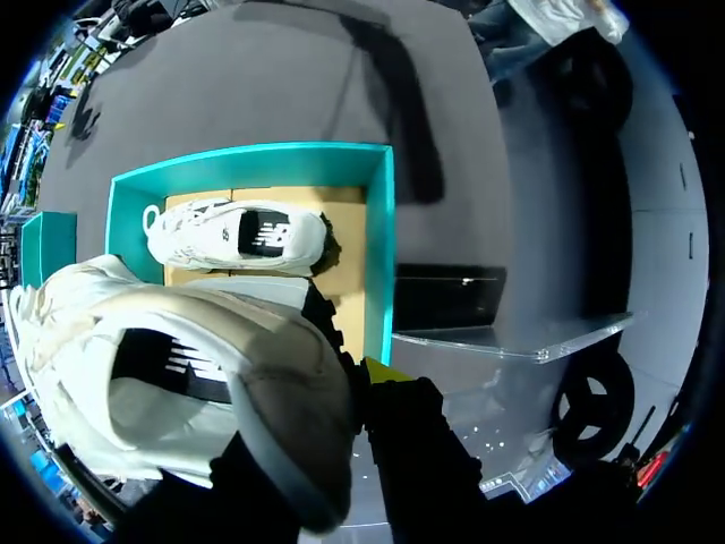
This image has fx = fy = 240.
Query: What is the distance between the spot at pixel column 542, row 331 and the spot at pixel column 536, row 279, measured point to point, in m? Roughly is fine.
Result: about 0.13 metres
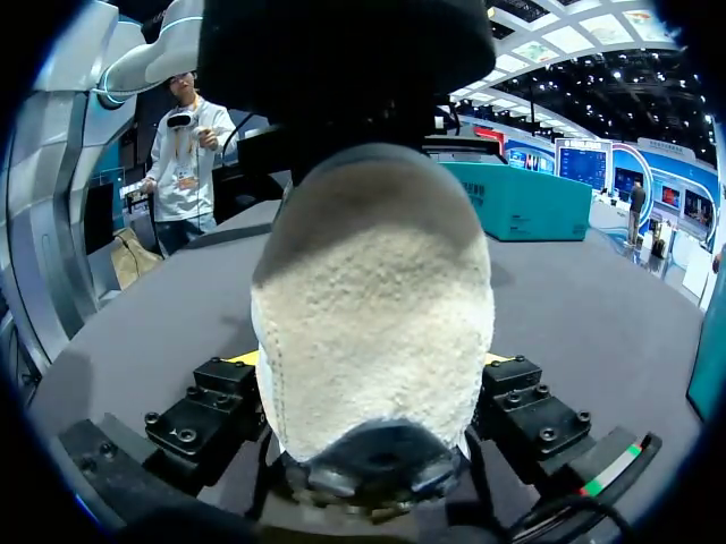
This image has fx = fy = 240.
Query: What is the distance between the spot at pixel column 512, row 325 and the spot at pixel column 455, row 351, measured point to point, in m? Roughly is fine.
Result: about 0.17 metres
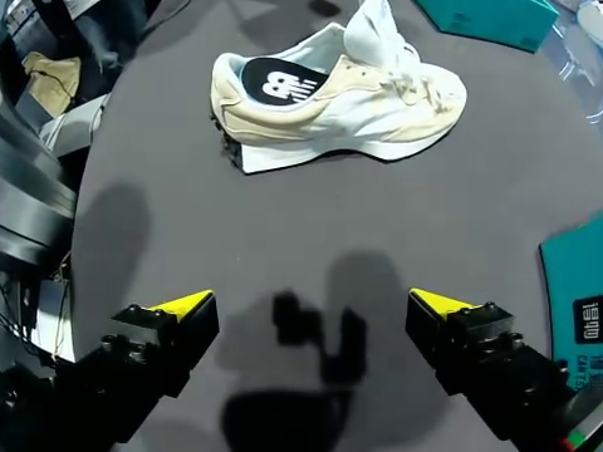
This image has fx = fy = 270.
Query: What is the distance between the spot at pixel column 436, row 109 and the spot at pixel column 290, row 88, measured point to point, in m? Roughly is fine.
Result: about 0.15 metres
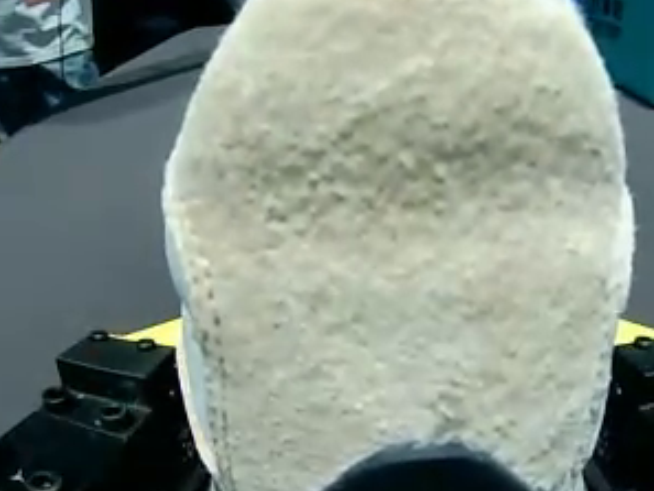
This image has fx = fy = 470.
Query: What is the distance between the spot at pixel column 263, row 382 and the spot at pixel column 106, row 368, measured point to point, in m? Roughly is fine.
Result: about 0.04 metres
